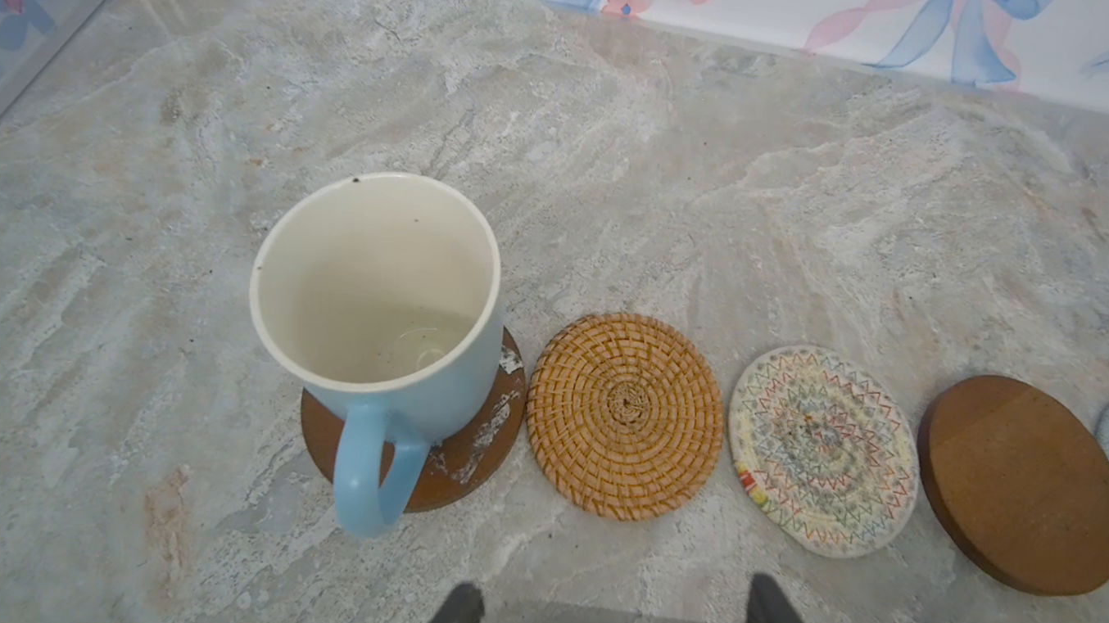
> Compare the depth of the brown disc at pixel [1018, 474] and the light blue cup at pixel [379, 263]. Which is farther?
The brown disc is the farther one.
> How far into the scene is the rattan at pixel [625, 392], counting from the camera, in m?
Around 0.298 m.
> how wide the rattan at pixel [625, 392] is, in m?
I'd put it at 0.106 m.
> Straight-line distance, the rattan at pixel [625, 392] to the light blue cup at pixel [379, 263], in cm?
The distance is about 13.9 cm.
